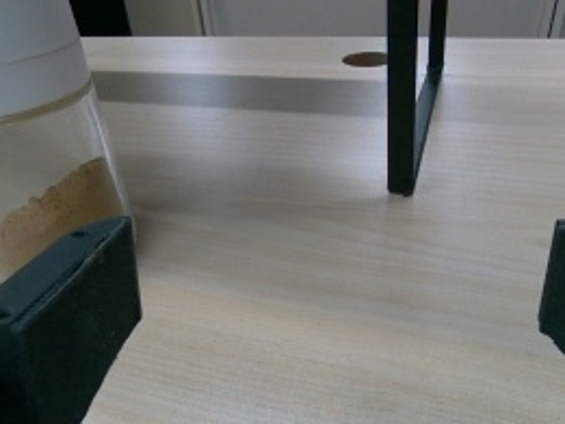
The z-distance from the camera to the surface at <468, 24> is 120.0 cm.
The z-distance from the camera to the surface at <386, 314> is 21.9 cm.
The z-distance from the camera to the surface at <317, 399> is 18.6 cm.
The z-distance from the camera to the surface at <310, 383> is 19.2 cm.
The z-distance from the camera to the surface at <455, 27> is 121.7 cm.
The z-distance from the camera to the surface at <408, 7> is 24.8 cm.
